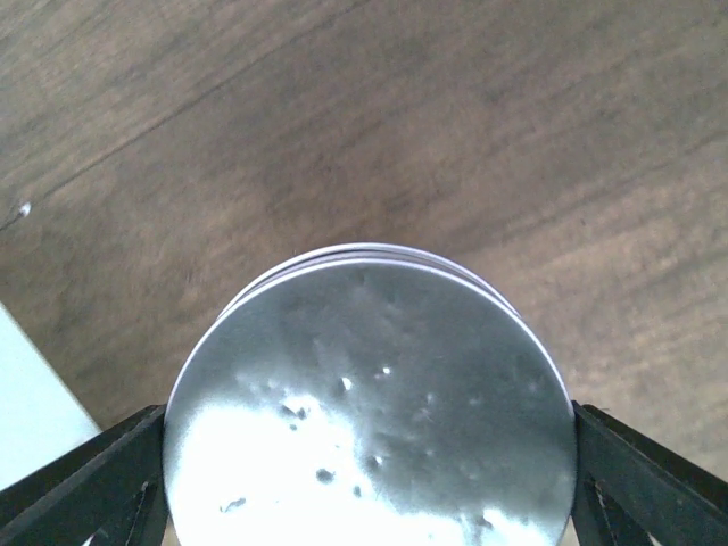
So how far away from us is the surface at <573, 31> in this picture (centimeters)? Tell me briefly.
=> The surface at <573, 31> is at a depth of 15 centimeters.
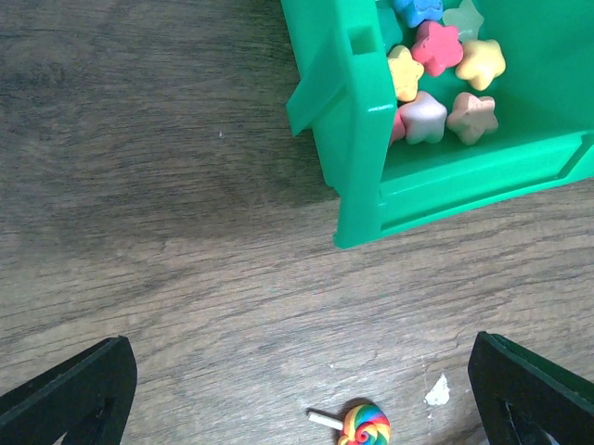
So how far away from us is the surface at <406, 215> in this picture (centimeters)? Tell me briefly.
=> The surface at <406, 215> is at a depth of 14 centimeters.
